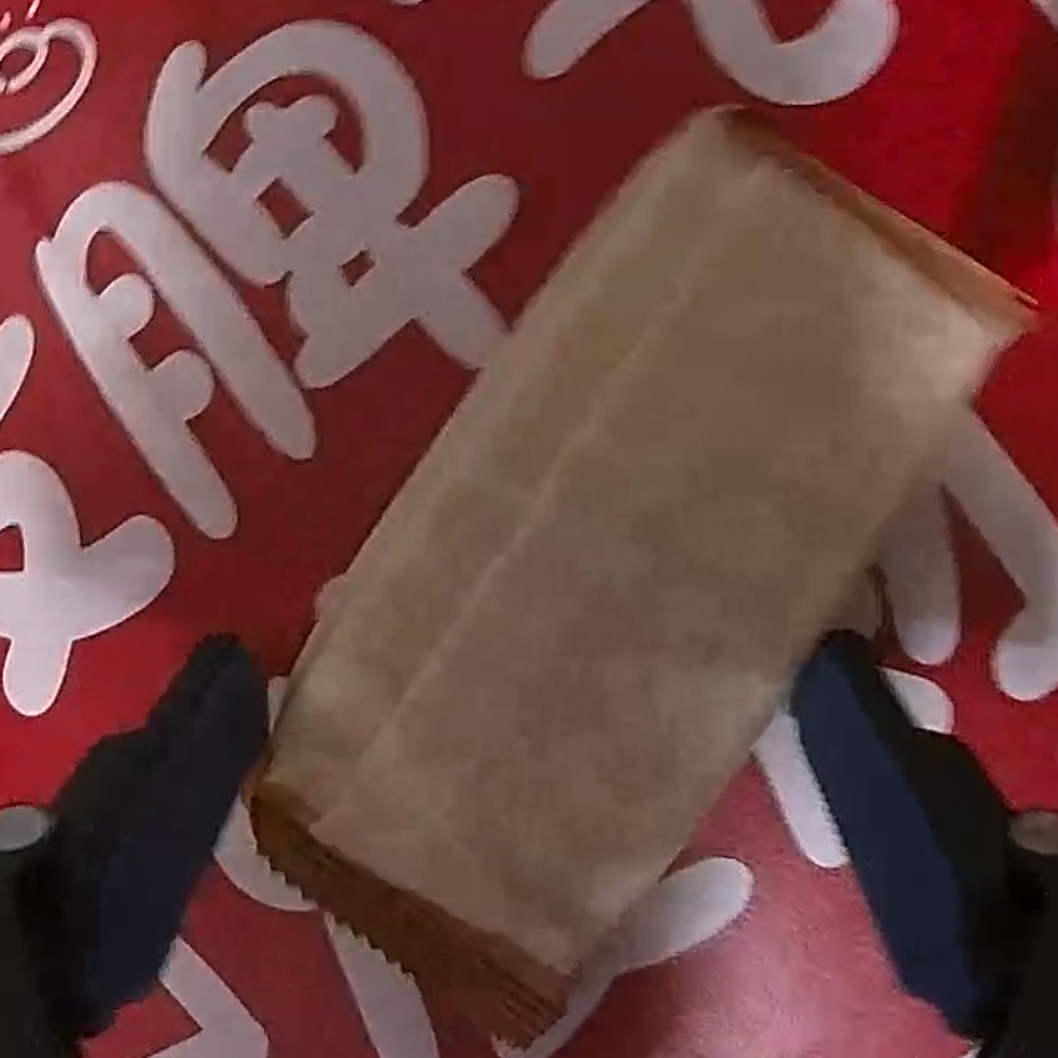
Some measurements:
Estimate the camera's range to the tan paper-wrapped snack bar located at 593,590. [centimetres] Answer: ~10.9 centimetres
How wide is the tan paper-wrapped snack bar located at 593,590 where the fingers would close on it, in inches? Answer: ~2.2 inches
